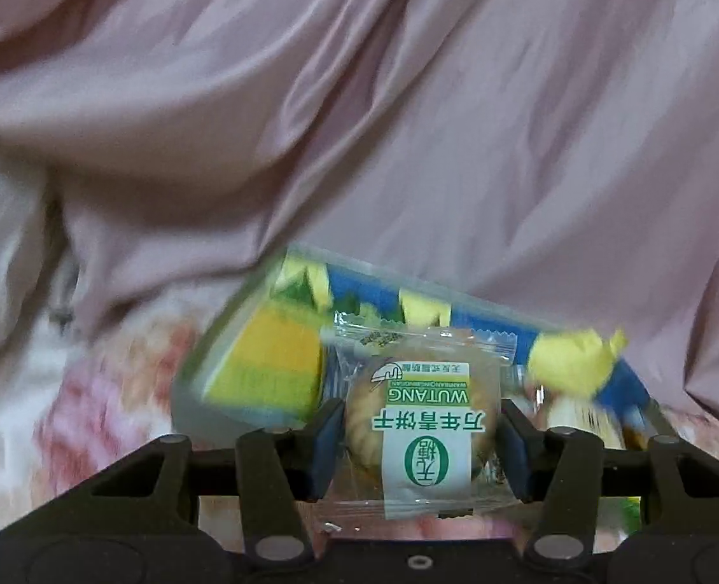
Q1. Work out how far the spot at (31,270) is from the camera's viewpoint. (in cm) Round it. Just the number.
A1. 29

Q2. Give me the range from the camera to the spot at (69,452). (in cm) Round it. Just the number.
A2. 24

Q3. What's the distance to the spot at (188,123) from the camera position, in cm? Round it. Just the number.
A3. 28

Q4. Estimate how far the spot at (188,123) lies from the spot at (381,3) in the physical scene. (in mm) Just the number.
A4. 187

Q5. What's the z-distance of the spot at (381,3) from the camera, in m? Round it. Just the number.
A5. 0.34

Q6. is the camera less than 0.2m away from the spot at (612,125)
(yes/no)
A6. no

